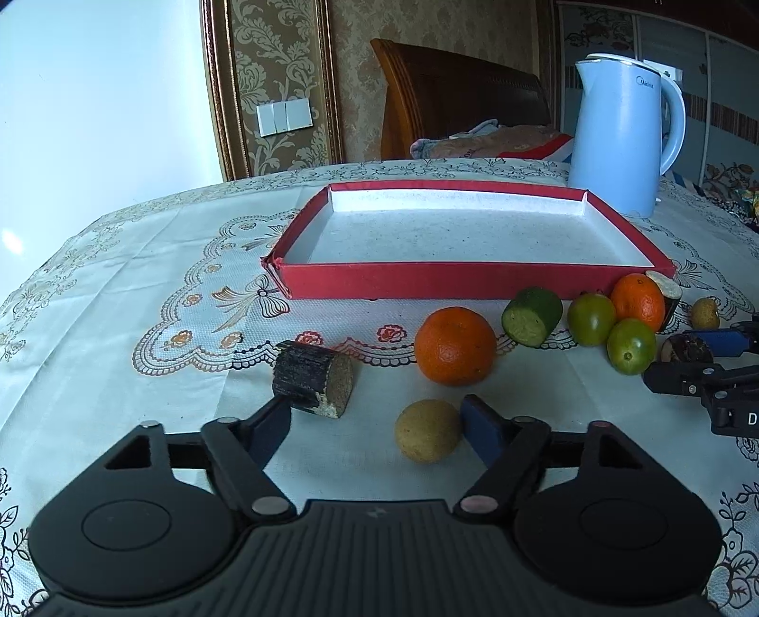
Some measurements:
**Question:** After exchanging the positions of the orange seen at column 454, row 343 and the pale blue kettle, would the camera see the pale blue kettle as the nearer of the two?
**Answer:** yes

**Question:** If the pale blue kettle were pushed sideways until it fit snugly against the orange seen at column 454, row 343, which way would it travel in the photo, right or left?
**Answer:** left

**Question:** Measuring horizontal pixel position from the image's left edge, is the orange seen at column 454, row 343 nearer to that edge than the pale blue kettle?
**Answer:** yes

**Question:** To make the centring error on the green chunk worse, should the camera be rotated left or right?
**Answer:** left

**Question:** Were the green chunk exchanged with an item placed at the very middle of the picture, in which direction, left or right, would the green chunk be carried?
**Answer:** left

**Question:** If the lens is focused on the green chunk, should I tell the photographer to turn the focus nearer or farther to sharpen the pale blue kettle?
**Answer:** farther

